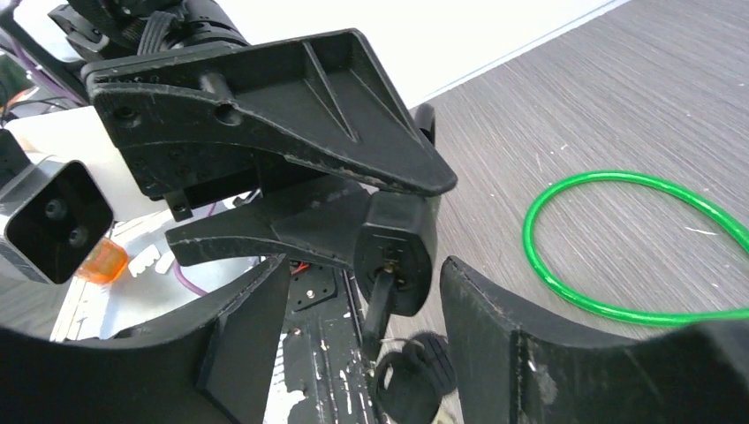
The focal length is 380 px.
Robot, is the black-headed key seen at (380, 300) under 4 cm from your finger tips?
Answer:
Yes
